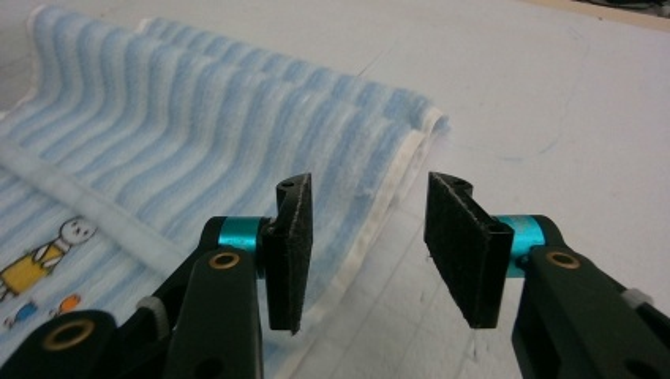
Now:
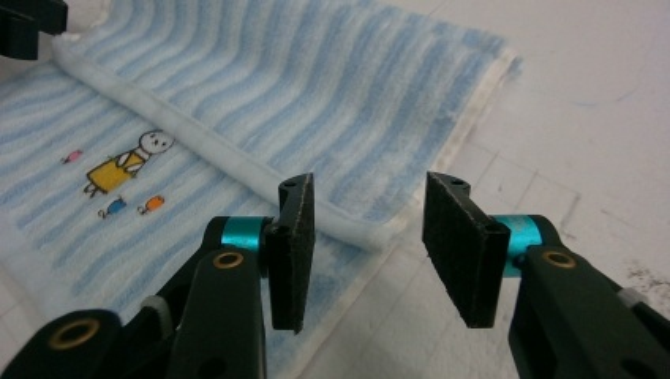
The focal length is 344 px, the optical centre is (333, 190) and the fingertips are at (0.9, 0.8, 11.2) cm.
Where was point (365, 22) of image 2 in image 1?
[286, 97]
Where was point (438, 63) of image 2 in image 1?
[355, 138]
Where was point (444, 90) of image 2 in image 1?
[362, 166]
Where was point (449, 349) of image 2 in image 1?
out of view
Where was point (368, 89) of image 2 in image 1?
[292, 164]
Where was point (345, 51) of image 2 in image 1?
[268, 125]
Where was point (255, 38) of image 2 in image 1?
[182, 113]
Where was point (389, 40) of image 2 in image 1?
[309, 114]
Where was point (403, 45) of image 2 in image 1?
[323, 119]
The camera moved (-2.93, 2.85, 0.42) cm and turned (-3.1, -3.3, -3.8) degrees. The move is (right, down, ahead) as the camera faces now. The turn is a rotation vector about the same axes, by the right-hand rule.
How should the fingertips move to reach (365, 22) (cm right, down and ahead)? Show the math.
Same point in image 1: (286, 97)
Lens distortion: small
Corrected for the turn = (286, 97) rotated by (3.1, 3.3, 3.8) degrees = (312, 75)
Disparity in x = 312 − 365 = -53 px
Pixels from centre = 312 − 333 = -21 px
Depth = (focal length × move right − pixels from centre × move ahead) ÷ disparity = (344 × (-2.93) − (-21) × 0.42) ÷ (-53) = (-1007.92 − (-8.82)) ÷ (-53) = -999.1 ÷ (-53) = 18.9 cm
Right of the camera = (x − centre x) × depth ÷ focal length = (365 − 333) × 18.9 ÷ 344 = 1.8 cm
Down from the camera = (y − centre y) × depth ÷ focal length = (22 − 190) × 18.9 ÷ 344 = -9.2 cm
Offset = (right, down, depth) − fingertips = (1.8, -9.2, 18.9) − (0.9, 0.8, 11.2) = (0.9, -10.0, 7.7) cm
Would closing now pinch that exact spot? no
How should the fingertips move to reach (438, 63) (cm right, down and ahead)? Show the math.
Same point in image 1: (355, 138)
Lens distortion: small
Corrected for the turn = (355, 138) rotated by (3.1, 3.3, 3.8) degrees = (379, 121)
Disparity in x = 379 − 438 = -59 px
Pixels from centre = 379 − 333 = 46 px
Depth = (focal length × move right − pixels from centre × move ahead) ÷ disparity = (344 × (-2.93) − 46 × 0.42) ÷ (-59) = (-1007.92 − 19.32) ÷ (-59) = -1027.24 ÷ (-59) = 17.4 cm
Right of the camera = (x − centre x) × depth ÷ focal length = (438 − 333) × 17.4 ÷ 344 = 5.3 cm
Down from the camera = (y − centre y) × depth ÷ focal length = (63 − 190) × 17.4 ÷ 344 = -6.4 cm
Offset = (right, down, depth) − fingertips = (5.3, -6.4, 17.4) − (0.9, 0.8, 11.2) = (4.4, -7.2, 6.2) cm
Would closing now pinch that exact spot? no
